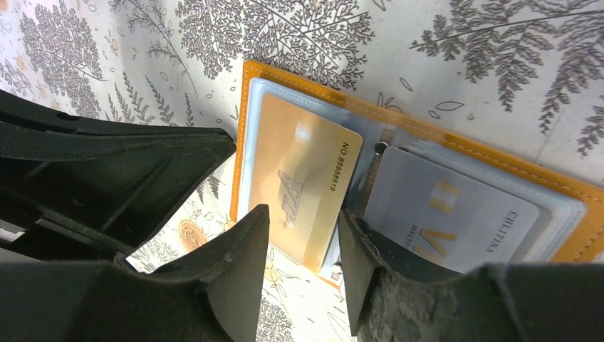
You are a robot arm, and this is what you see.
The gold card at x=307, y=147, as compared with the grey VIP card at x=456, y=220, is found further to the left in the image.
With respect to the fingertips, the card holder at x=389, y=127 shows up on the right side of the frame.
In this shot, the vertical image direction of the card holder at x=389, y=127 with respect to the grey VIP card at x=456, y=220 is up.
